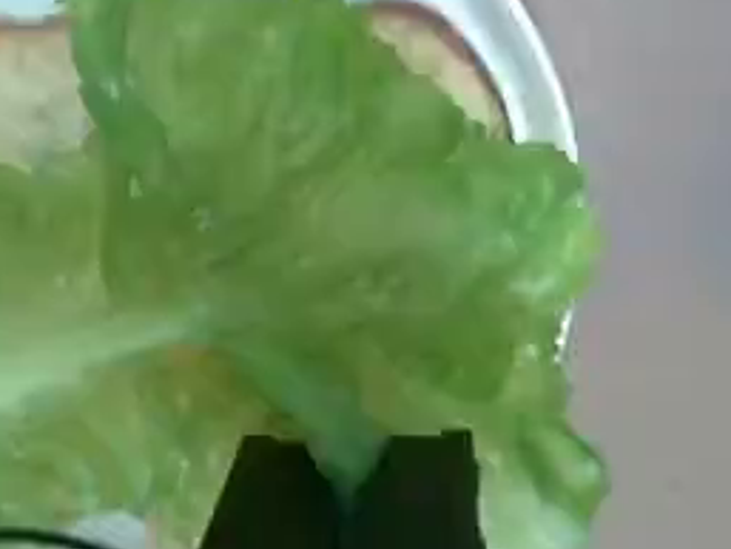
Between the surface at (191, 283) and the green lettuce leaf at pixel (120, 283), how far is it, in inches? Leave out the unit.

0.4

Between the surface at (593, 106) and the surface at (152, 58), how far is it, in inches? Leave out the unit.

5.0

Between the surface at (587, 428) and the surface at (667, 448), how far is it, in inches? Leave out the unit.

0.8

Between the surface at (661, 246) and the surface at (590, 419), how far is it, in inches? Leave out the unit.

1.8

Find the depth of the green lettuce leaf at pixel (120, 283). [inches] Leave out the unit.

6.1

